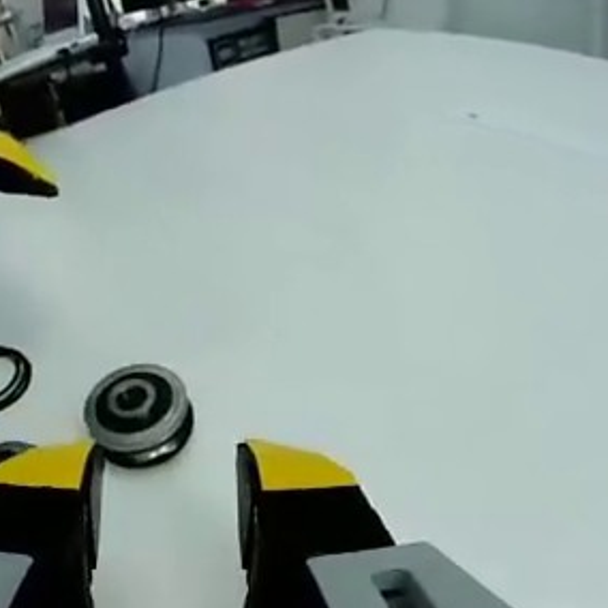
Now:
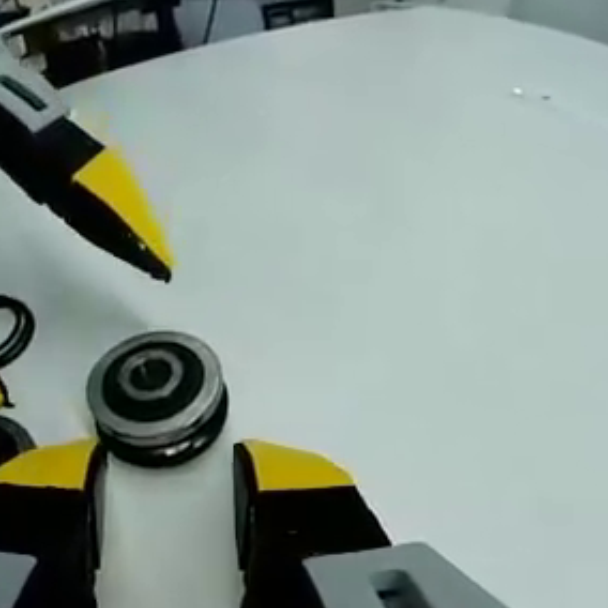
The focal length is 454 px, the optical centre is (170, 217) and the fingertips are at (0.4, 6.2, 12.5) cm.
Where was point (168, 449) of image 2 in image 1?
[149, 453]
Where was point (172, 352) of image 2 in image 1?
[146, 380]
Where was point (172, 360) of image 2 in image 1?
[147, 386]
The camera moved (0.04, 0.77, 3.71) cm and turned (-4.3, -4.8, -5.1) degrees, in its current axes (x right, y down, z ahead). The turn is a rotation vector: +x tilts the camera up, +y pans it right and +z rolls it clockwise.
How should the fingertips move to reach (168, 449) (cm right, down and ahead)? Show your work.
In image 1: (149, 453)
Lens distortion: too large to triangulate
Depth: about 11.7 cm
Right of the camera: about -0.1 cm
Down from the camera: about 6.6 cm
Offset = (right, down, depth) - fingertips = (-0.1, 6.6, 11.7) - (0.4, 6.2, 12.5) = (-0.5, 0.4, -0.8) cm
Between the fingers? yes
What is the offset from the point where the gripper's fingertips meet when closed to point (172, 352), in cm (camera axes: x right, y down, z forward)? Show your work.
In image 1: (146, 380)
Lens distortion: too large to triangulate
Depth: about 13.7 cm
Right of the camera = (x - centre x) * depth / focal length = (172 - 170) * 13.7 / 454 = 0.1 cm
Down from the camera = (y - centre y) * depth / focal length = (352 - 217) * 13.7 / 454 = 4.1 cm
Offset = (right, down, depth) - fingertips = (0.1, 4.1, 13.7) - (0.4, 6.2, 12.5) = (-0.3, -2.1, 1.2) cm
Between the fingers? no
